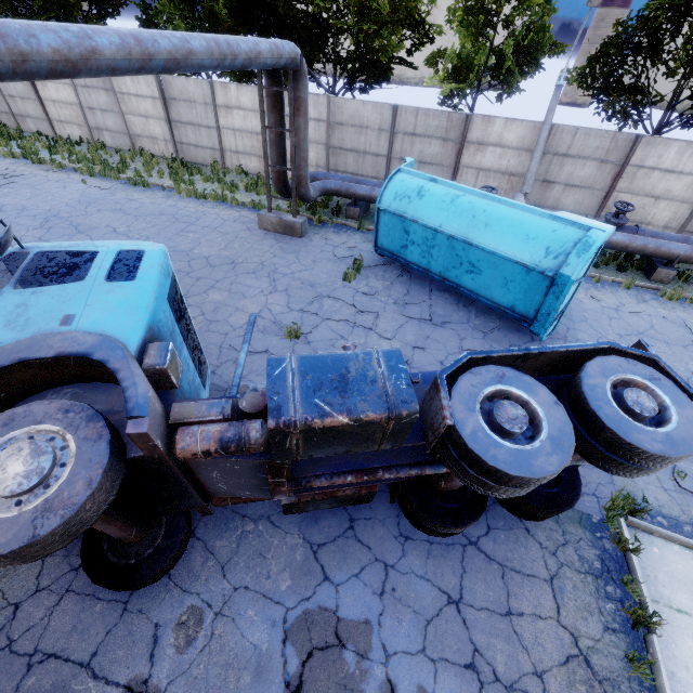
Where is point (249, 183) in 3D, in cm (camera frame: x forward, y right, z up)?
(1598, -447, 751)

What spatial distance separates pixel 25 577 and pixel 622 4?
78445 mm

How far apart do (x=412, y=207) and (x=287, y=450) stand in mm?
8069

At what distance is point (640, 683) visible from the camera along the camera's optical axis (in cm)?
410

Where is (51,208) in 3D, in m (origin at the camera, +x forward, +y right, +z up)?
(13.10, -11.16, 5.22)

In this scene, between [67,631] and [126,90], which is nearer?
[67,631]

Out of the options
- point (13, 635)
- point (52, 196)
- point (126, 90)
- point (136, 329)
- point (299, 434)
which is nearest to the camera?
point (299, 434)

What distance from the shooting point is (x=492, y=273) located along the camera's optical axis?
854cm

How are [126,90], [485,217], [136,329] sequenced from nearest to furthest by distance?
[136,329] < [485,217] < [126,90]

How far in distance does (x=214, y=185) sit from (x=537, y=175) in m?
14.0

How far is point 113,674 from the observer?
387 cm

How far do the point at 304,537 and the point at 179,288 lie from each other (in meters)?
4.05

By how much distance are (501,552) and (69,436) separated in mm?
5577

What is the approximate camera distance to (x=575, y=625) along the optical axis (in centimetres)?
449

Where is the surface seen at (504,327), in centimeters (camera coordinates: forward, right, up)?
(930, 423, 51)

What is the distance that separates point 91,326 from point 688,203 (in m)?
18.3

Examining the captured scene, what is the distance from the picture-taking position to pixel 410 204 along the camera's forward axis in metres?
9.44

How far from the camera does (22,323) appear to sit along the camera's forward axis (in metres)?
3.53

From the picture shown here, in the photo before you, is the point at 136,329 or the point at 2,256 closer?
the point at 136,329

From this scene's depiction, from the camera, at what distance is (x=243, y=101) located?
623 inches

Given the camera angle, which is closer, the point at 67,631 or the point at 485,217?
the point at 67,631

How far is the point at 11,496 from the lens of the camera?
2619 mm

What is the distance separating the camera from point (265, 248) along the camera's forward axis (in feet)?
38.8
